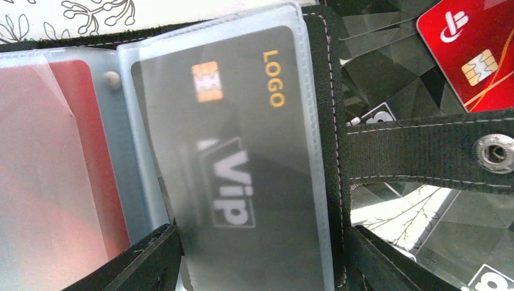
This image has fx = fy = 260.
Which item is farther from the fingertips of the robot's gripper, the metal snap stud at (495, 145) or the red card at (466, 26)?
red card
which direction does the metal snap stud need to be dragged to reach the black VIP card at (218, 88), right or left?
left
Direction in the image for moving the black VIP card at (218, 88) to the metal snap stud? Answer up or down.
down
